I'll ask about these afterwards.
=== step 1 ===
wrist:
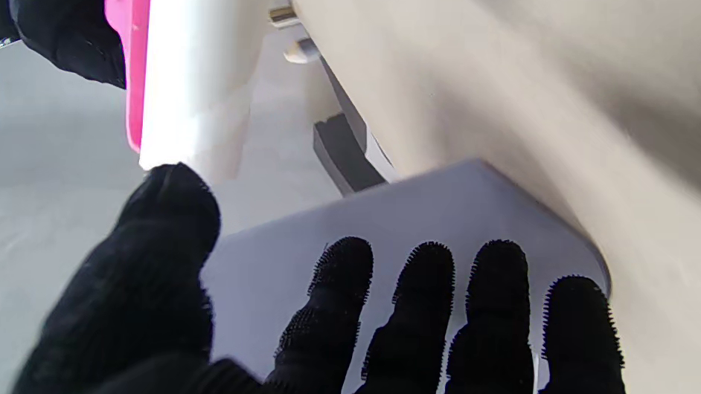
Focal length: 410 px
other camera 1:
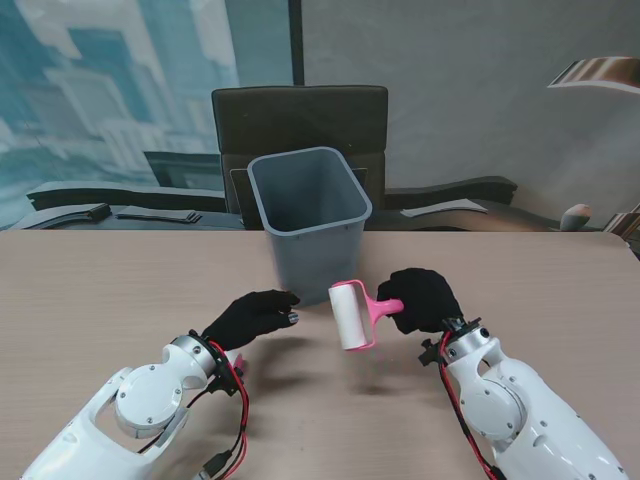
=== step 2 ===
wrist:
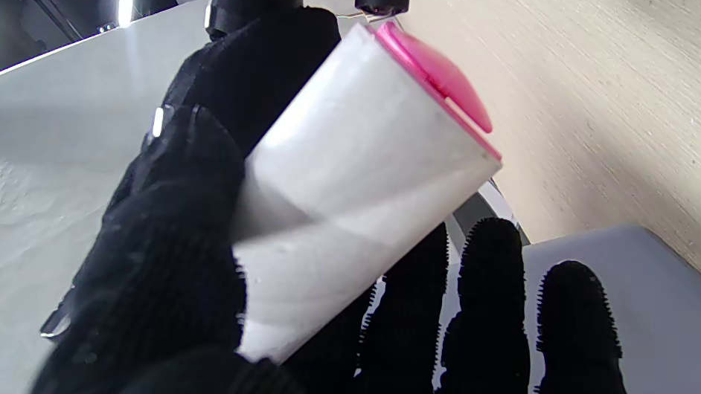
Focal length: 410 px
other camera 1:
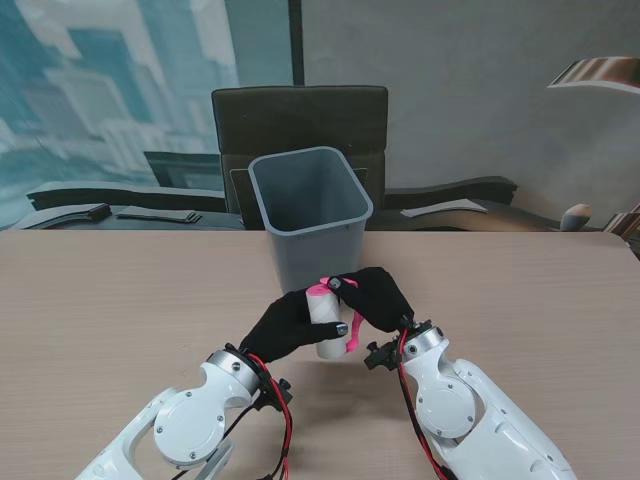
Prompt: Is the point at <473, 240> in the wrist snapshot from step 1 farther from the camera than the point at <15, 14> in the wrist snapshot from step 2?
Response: Nope.

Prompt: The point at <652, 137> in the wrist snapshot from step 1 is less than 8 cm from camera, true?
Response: Nope.

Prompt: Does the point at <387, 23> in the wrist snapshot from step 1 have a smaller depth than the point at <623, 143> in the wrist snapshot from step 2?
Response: Nope.

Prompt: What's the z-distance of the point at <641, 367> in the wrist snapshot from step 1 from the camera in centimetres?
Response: Approximately 22.0 cm.

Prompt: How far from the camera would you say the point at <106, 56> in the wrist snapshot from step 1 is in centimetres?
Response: Approximately 22.0 cm.

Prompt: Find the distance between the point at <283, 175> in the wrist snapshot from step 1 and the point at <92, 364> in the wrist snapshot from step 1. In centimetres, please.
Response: Approximately 72.8 cm.

